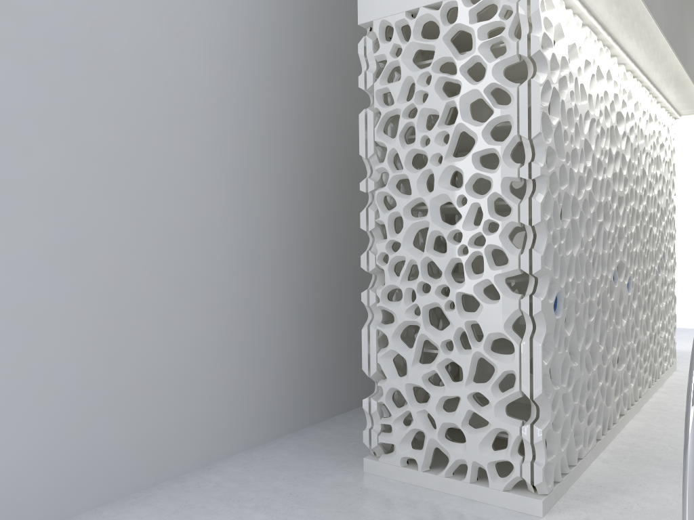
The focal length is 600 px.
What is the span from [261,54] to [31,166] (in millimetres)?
2136

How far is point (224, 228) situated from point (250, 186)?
17.0 inches

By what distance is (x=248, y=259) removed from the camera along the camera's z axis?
15.4 ft

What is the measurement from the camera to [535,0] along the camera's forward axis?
11.2 feet

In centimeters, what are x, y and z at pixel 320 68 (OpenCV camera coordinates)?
(-24, -174, 543)

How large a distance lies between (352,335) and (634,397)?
2.71 m

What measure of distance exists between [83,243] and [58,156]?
525mm

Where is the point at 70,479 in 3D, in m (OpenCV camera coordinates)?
(-1.63, 1.29, 3.54)

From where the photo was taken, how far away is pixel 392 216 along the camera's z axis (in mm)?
4044

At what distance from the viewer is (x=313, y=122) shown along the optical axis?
5.35 m

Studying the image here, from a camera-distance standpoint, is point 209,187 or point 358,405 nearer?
point 209,187

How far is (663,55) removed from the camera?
16.6 feet

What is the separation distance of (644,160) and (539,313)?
3270mm

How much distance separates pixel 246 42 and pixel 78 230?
2049 mm

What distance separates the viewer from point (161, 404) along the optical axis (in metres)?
4.06

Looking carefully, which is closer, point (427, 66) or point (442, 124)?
point (442, 124)

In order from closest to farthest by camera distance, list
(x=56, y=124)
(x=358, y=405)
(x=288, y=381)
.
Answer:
(x=56, y=124) < (x=288, y=381) < (x=358, y=405)

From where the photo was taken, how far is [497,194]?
11.8 ft

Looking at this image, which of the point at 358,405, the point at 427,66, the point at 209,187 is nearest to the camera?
the point at 427,66

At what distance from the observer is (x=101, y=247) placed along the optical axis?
146 inches

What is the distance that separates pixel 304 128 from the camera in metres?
5.25

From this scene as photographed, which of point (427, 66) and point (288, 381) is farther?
point (288, 381)

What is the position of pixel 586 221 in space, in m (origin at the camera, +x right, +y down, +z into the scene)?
(1.67, -0.27, 4.20)
